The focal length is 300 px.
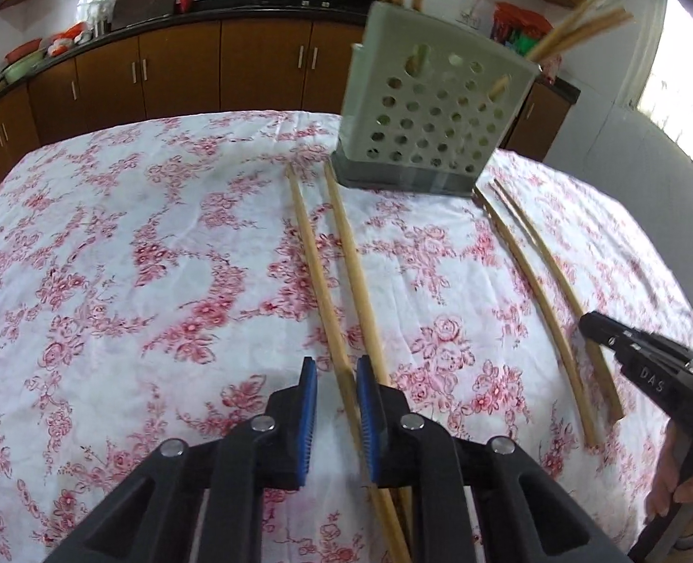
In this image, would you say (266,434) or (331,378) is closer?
(266,434)

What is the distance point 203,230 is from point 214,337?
76 millimetres

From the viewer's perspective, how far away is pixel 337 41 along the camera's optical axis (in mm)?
952

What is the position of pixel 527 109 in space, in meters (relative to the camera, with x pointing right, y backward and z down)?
(1.022, -1.242, -0.978)

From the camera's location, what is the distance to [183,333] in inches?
4.96

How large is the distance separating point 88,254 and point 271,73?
125.6 centimetres

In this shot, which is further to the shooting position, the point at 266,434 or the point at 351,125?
the point at 351,125

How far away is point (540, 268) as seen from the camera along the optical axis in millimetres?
214

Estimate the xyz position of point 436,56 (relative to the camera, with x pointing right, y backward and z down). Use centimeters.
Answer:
(5.7, -14.2, -14.2)

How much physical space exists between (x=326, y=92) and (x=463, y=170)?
1.204 m

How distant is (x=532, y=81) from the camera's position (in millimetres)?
155

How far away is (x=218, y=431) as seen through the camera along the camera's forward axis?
10.3 centimetres

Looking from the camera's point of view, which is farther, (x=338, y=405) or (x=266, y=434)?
(x=338, y=405)

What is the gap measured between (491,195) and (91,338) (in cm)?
34.3

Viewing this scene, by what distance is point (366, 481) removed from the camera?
10.2 cm

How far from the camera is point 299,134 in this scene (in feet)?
0.875

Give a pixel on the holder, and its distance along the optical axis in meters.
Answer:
[436,118], 0.184 meters

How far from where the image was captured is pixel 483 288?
0.182 meters
